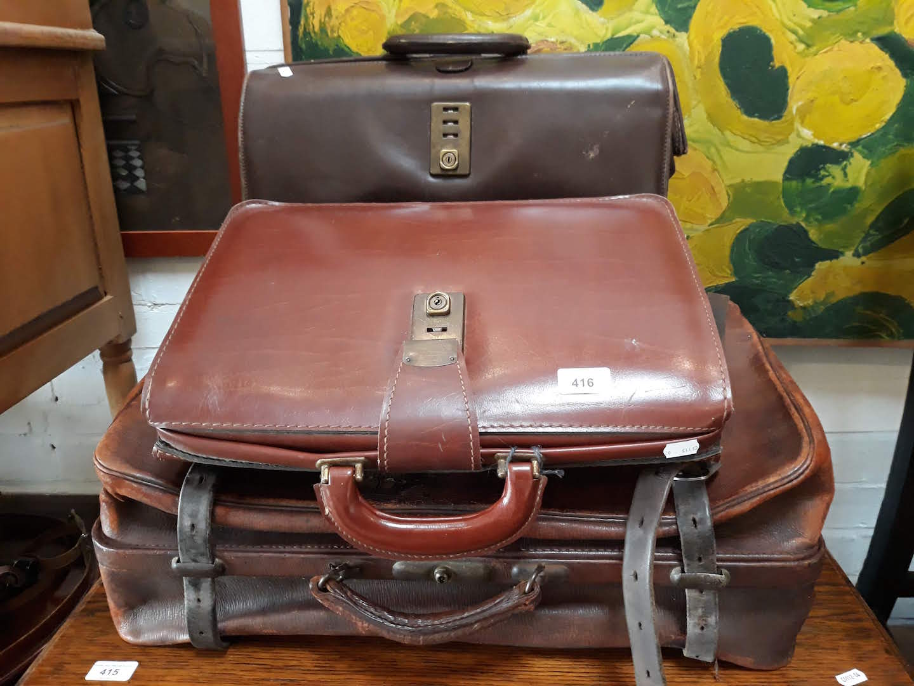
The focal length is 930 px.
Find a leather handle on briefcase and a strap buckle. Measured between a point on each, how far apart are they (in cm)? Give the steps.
Leather handle on briefcase: at (424, 622), depth ≈ 72.3 cm
Strap buckle: at (700, 579), depth ≈ 72.6 cm
Gap in the image plane ≈ 21.8 cm
Depth gap = 72.6 - 72.3 = 0.3 cm
Distance = √(gap in the image plane² + depth gap²) = √(21.8² + 0.3²) = 21.8 cm
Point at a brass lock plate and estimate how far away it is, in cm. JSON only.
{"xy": [435, 329], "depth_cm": 73.8}
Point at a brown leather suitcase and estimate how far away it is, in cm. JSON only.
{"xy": [461, 126], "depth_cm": 90.7}
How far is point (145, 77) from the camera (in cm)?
108.0
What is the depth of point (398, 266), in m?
0.801
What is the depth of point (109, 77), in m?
1.083
